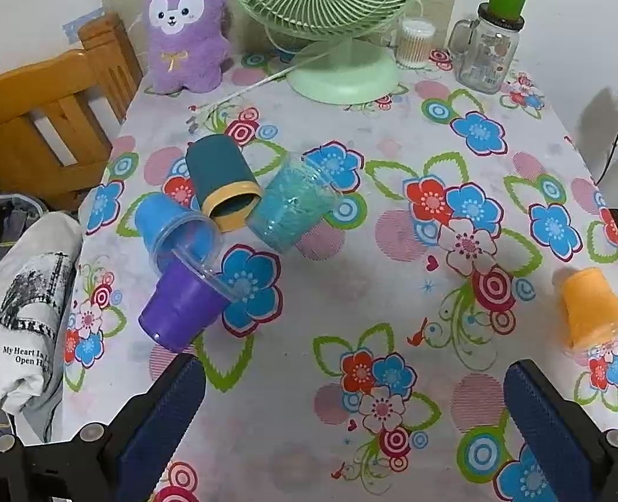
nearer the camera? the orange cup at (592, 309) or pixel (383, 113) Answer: The orange cup at (592, 309).
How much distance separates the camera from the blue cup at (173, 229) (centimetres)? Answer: Around 31.3 centimetres.
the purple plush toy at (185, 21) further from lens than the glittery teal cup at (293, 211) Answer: Yes.
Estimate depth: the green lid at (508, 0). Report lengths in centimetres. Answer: Around 35.5 centimetres.
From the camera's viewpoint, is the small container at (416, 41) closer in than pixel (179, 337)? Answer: No.
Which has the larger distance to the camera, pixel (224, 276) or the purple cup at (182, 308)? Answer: Pixel (224, 276).
